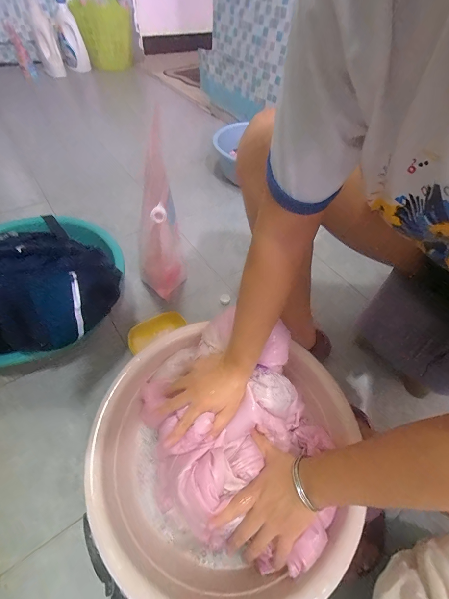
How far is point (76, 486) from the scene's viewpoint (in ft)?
1.59

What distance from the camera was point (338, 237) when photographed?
1.484 ft

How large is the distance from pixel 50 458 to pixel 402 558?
55.0 centimetres

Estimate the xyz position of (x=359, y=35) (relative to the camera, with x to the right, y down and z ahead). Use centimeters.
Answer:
(9.1, -17.8, 19.0)

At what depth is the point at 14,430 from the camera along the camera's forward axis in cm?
52.6

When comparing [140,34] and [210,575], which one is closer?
[210,575]

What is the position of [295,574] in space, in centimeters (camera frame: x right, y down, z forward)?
(8.8, 34.0, 34.9)

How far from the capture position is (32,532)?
0.44m

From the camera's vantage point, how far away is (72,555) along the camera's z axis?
0.43 m

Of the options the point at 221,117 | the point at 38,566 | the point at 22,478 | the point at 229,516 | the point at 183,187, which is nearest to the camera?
the point at 229,516

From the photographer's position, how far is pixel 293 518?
1.178 ft

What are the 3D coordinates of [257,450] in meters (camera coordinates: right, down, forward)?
(0.048, 0.221, 0.412)

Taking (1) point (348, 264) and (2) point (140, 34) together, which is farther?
(2) point (140, 34)

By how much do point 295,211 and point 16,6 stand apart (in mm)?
2254

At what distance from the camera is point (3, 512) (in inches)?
17.94

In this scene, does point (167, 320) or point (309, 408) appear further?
point (167, 320)

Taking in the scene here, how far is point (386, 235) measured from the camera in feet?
1.47

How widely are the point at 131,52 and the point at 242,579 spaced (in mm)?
2478

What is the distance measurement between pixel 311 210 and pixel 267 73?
110.1 cm

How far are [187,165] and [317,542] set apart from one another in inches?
45.89

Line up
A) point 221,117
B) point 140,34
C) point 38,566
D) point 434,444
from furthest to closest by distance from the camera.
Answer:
point 140,34
point 221,117
point 38,566
point 434,444

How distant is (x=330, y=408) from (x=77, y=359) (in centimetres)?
54.1

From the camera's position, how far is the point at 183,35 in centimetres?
217.3
